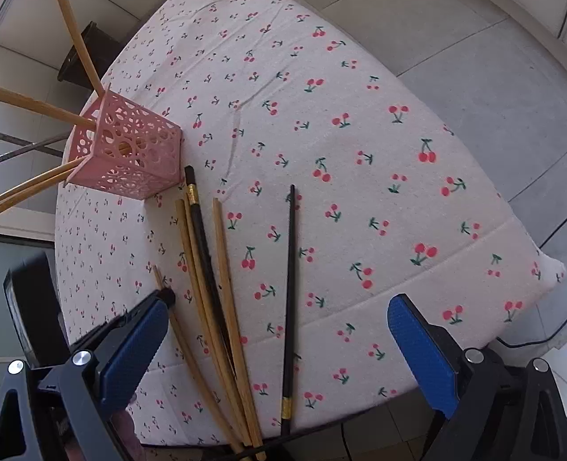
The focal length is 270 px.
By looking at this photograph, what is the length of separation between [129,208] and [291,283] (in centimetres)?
23.0

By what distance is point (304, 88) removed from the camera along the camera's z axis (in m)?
0.207

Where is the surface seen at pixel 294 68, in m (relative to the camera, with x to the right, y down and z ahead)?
(0.010, -0.143, 0.214)

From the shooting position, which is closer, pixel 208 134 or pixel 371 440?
pixel 208 134

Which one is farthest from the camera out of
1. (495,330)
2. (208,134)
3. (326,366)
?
(208,134)

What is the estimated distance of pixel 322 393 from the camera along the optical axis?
0.174 meters

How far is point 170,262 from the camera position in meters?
0.254

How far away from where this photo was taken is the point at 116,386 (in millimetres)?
62

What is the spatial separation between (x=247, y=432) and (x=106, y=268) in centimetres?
27.1

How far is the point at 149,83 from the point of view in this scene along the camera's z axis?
312mm

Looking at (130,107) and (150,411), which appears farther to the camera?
(150,411)

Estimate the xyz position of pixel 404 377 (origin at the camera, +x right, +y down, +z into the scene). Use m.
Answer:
(0.080, 0.098, 0.151)

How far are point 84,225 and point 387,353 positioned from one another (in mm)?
447

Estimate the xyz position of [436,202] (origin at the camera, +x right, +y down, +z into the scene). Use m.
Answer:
(0.098, -0.017, 0.155)

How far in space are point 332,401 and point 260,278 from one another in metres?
0.109

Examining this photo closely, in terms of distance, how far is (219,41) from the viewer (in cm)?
26.6

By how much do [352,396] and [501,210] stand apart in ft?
0.527

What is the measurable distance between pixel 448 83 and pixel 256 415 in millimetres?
562

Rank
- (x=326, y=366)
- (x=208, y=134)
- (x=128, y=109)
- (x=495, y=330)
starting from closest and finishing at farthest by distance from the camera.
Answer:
(x=495, y=330)
(x=326, y=366)
(x=128, y=109)
(x=208, y=134)

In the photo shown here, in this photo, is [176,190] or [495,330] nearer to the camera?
[495,330]

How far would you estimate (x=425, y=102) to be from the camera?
39.8 cm

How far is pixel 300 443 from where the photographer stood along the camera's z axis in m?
0.441

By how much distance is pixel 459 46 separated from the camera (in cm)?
36.6
